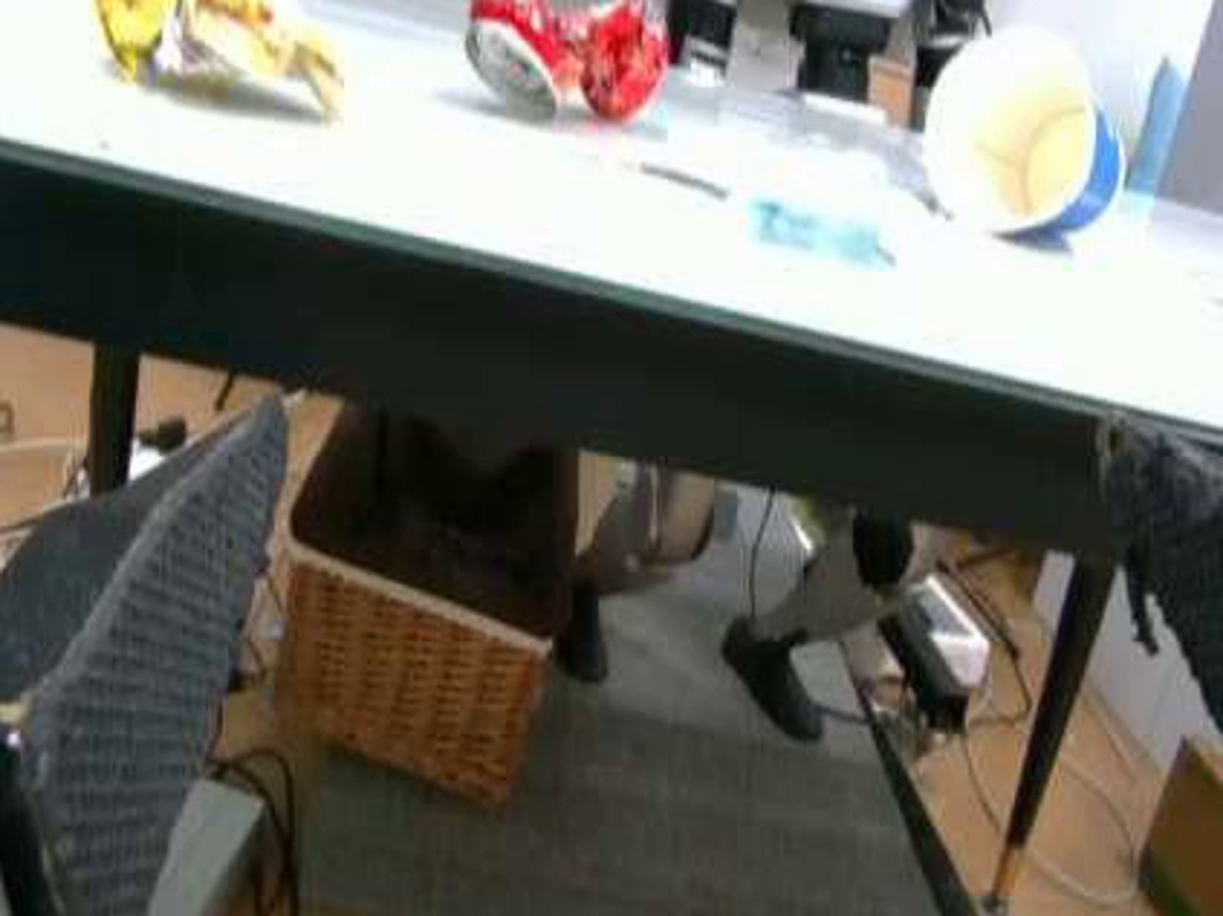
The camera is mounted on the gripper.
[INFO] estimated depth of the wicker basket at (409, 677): 105.3 centimeters.
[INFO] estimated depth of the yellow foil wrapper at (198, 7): 31.2 centimeters.
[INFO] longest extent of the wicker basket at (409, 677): 28.0 centimeters.
